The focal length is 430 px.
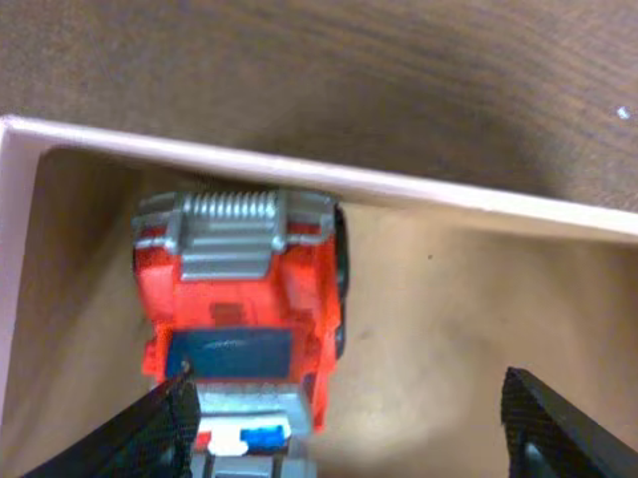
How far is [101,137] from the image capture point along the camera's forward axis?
0.307 feet

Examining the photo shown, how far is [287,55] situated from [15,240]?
136mm

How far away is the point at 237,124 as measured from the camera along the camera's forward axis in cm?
19.4

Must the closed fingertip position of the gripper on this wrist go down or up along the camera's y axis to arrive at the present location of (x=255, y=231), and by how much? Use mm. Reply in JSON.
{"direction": "up", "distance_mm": 36}

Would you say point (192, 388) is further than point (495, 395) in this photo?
No

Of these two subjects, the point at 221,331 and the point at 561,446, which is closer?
the point at 561,446

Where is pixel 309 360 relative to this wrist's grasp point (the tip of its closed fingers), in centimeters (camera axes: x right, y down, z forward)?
(-0.7, -0.1, 2.3)

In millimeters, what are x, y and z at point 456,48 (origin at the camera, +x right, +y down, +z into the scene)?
(62, -85, 189)

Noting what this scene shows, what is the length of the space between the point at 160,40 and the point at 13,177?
0.405 feet

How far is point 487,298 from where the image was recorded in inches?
7.52

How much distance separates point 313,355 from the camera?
12.0cm

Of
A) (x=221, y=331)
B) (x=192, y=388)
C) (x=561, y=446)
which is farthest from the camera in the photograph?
(x=221, y=331)

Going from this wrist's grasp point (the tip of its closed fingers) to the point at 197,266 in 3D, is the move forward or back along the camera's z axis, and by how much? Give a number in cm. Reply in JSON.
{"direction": "forward", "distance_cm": 1.8}

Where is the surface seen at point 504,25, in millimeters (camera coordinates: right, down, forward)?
(84, -96, 188)

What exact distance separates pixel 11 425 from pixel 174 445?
0.051m

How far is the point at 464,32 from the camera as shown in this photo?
0.620 feet

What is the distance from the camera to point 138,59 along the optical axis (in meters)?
0.195

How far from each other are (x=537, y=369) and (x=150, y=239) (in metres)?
0.173

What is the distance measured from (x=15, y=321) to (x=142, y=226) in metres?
0.036

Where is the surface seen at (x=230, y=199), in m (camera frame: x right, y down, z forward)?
(-0.023, -0.011, 0.117)

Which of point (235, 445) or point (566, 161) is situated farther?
point (566, 161)

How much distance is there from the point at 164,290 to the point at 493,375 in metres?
0.151

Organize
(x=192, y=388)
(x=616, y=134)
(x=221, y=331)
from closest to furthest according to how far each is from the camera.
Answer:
1. (x=192, y=388)
2. (x=221, y=331)
3. (x=616, y=134)

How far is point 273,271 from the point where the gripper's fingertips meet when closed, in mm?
35

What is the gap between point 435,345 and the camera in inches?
7.58

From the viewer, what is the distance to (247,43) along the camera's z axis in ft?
0.635

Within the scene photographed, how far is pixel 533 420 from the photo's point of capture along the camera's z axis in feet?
0.251
